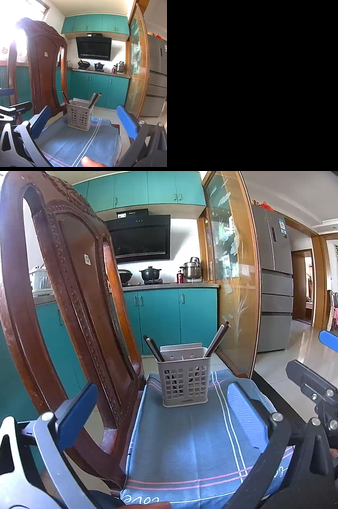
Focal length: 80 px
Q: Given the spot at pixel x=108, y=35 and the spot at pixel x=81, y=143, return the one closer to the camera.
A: The spot at pixel x=81, y=143.
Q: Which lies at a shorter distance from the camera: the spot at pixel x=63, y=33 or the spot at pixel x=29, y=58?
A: The spot at pixel x=29, y=58.
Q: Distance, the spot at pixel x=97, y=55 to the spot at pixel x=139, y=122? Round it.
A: Approximately 81 inches.
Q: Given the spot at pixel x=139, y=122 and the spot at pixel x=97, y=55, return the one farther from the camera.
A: The spot at pixel x=97, y=55.
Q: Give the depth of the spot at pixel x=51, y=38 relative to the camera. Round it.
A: Approximately 16 inches.
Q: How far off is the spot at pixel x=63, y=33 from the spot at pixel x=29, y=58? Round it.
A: Approximately 79 inches.
